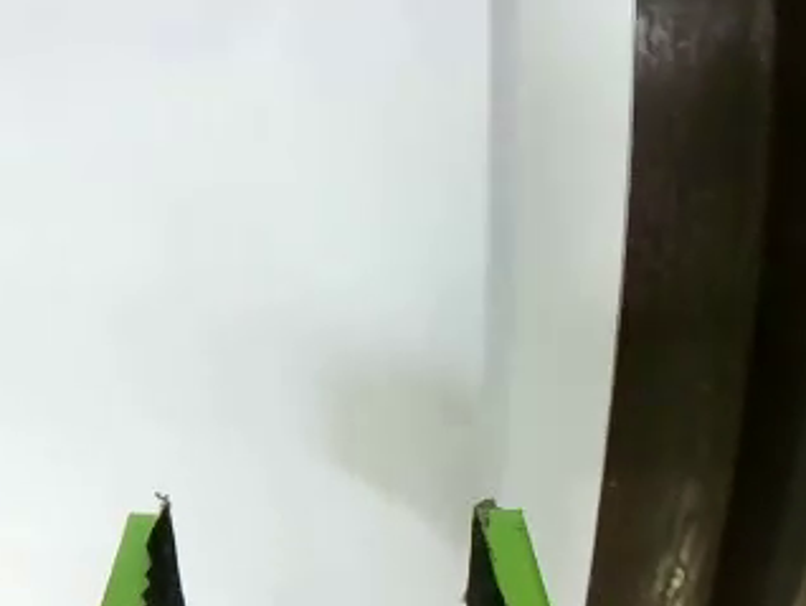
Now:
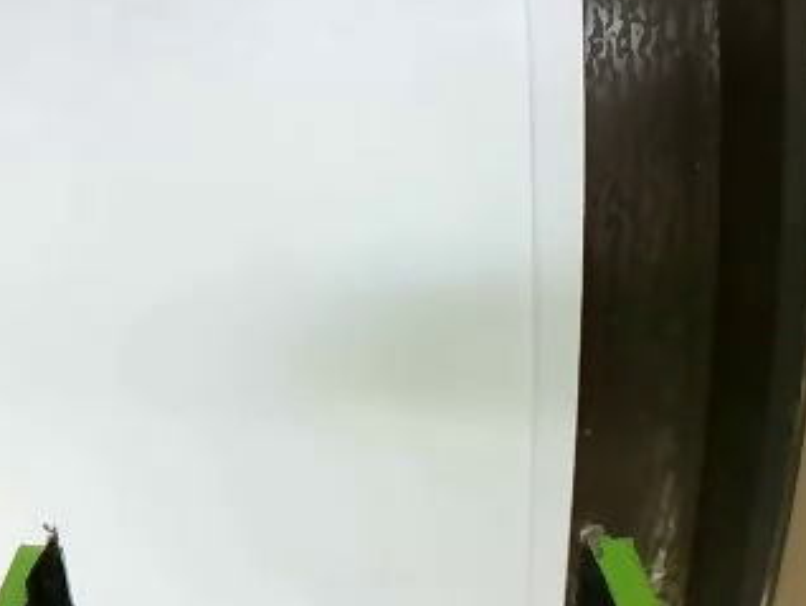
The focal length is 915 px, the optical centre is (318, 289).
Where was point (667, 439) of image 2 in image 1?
[694, 495]
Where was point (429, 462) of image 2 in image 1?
[449, 507]
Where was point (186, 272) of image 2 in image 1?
[202, 306]
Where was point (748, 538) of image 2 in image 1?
[769, 594]
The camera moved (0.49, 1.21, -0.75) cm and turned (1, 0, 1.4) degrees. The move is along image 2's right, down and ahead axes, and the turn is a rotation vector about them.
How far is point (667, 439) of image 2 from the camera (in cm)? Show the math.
Same point in image 1: (694, 495)
Lens distortion: too large to triangulate
Estimated depth ~ 18.0 cm
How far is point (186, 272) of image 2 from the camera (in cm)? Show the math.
Same point in image 1: (202, 306)
Lens distortion: small
With the camera's turn undone = (202, 306) rotated by (-1, 0, -1.4) degrees = (203, 325)
Shift in y = 325 - 272 = 53 px
Pixels from centre = 325 - 289 = 36 px
Depth = (focal length * move down - pixels from centre * move ahead) / shift = (915 * 1.21 - 36 * (-0.75)) / 53 = (1107.15 - (-27)) / 53 = 1134.15 / 53 = 21.4 cm
